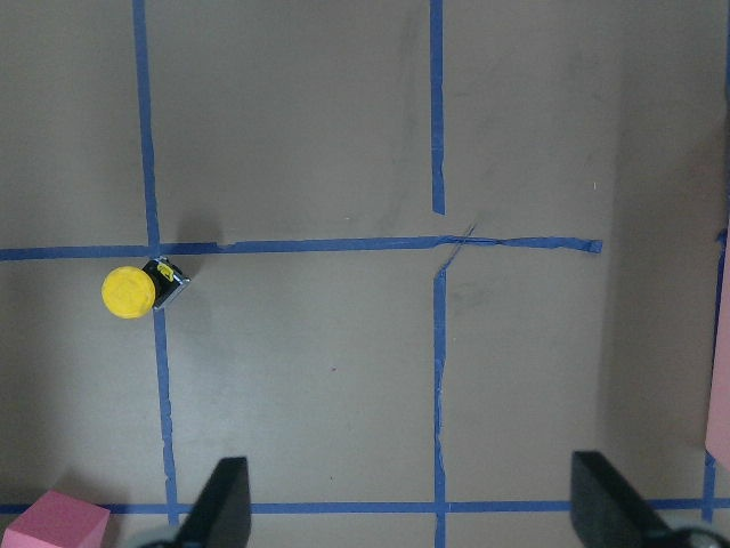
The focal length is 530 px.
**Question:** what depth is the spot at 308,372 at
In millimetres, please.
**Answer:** Roughly 458 mm

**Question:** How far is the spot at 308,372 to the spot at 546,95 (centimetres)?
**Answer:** Roughly 30.3 cm

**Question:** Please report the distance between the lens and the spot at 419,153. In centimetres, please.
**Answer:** Roughly 43.6 cm

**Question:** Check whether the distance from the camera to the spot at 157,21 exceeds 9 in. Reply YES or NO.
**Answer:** YES

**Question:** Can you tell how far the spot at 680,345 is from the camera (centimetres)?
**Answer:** Roughly 44.3 cm

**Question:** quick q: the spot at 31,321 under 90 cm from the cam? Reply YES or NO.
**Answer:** YES

